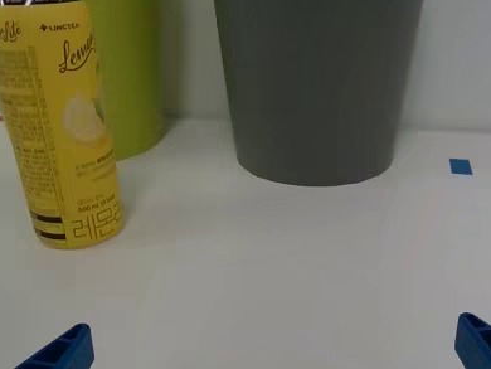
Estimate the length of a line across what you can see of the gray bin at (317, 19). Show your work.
Real size ≈ 16.5 cm
Opposite edges: (219, 35), (414, 35)
Size in the image = 414 - 219 = 195 px
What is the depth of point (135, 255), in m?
0.343
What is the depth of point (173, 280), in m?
0.317
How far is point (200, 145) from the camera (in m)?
0.534
